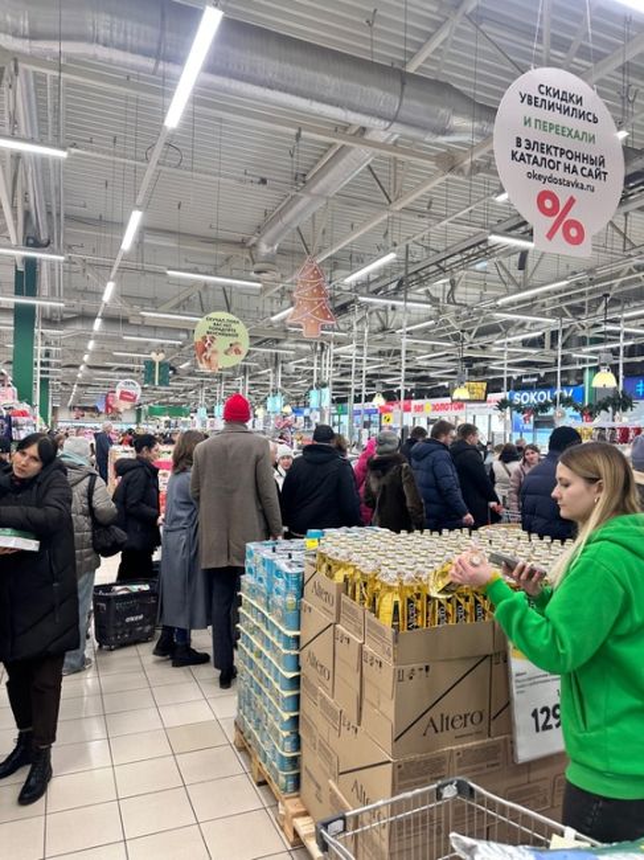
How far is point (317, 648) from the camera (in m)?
2.383
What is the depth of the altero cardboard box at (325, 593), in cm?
235.0
